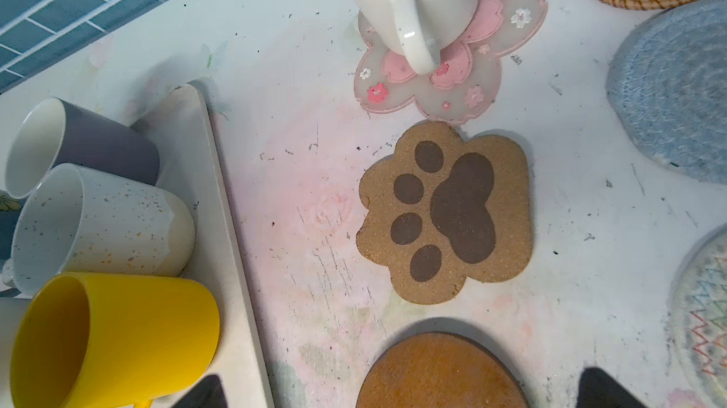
the paw-print coaster located at [444, 195] measured width	112 mm
